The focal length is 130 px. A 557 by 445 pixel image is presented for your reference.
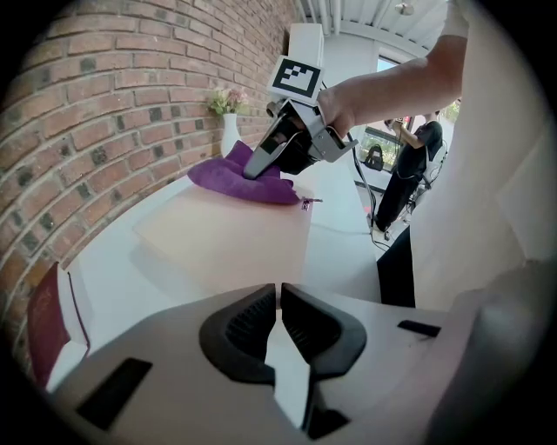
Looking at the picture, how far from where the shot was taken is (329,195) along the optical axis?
15.36 inches

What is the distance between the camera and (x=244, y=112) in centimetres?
64.9

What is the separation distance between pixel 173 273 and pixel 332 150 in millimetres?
303

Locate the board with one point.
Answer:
[227, 230]

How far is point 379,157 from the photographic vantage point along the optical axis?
2.21 m

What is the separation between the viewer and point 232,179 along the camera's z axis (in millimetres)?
198

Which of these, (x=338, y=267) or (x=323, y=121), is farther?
(x=338, y=267)

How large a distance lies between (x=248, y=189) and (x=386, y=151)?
338.8 centimetres

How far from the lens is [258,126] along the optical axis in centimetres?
86.7

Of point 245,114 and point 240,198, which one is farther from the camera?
point 245,114

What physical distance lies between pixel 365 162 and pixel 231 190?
10.368ft

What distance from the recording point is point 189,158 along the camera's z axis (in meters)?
0.43

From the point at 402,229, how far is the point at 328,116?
238.1 cm

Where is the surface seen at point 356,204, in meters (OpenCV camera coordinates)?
(0.230, -0.051, 0.362)

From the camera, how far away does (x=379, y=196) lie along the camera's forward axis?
2259mm

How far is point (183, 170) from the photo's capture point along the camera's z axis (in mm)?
427

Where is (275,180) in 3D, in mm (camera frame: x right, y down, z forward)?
(-7, -67, 210)

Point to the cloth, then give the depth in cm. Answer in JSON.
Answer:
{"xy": [236, 182], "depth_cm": 20.0}
